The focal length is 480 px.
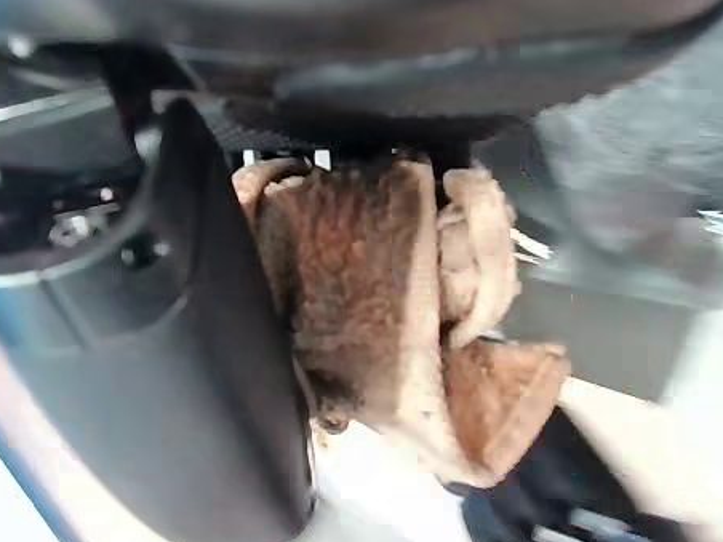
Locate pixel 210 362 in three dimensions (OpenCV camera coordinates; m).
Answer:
(-0.022, 0.013, 0.067)

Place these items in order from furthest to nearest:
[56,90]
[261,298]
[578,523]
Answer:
[578,523], [261,298], [56,90]

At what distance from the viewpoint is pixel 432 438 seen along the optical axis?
0.287 ft

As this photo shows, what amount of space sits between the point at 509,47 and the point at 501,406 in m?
0.066

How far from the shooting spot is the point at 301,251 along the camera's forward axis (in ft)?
0.288

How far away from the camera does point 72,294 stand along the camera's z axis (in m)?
0.054

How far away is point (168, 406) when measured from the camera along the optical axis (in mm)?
69

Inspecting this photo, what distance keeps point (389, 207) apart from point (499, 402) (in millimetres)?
44

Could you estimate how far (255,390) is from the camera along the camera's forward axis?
0.077 meters

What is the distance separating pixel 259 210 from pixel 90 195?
3.5 cm

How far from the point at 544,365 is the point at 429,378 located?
0.027 m

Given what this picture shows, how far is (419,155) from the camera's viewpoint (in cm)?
8.7

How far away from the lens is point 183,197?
0.060 meters

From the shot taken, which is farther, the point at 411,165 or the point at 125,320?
the point at 411,165

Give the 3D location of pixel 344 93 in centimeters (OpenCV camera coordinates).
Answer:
(-0.2, -2.2, 6.1)

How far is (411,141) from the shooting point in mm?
83

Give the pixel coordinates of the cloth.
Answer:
(367, 283)
